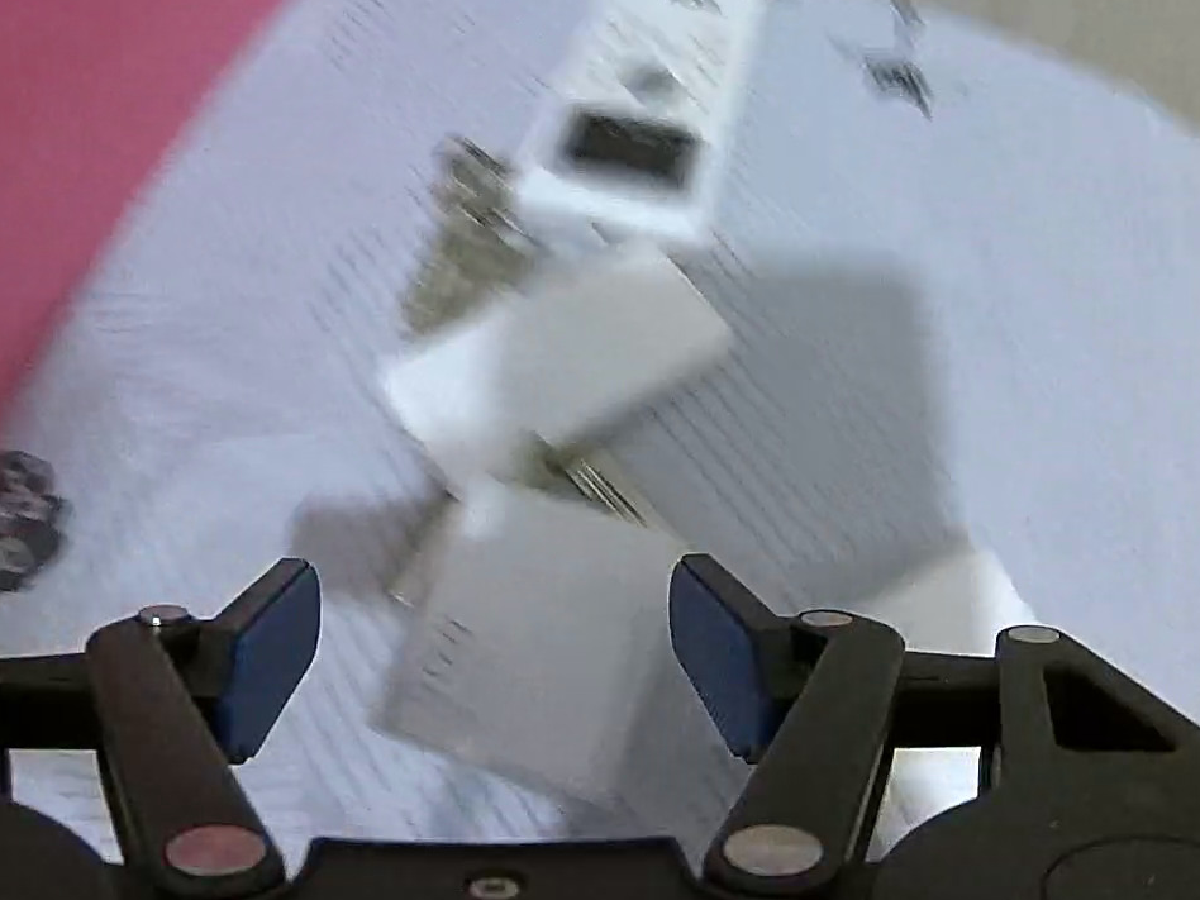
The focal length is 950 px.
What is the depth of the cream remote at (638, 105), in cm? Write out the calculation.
Physical size ≈ 5.4 cm
Opposite edges: (556, 86), (735, 129)
Apparent size = √((735 - 556)² + (129 - 86)²) = 184 px
Depth = focal length · physical size / apparent size = 950 · 5.4 / 184 = 27.9 cm
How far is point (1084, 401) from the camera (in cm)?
22.6
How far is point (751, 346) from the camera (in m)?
0.242
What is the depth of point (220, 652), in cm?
9.7
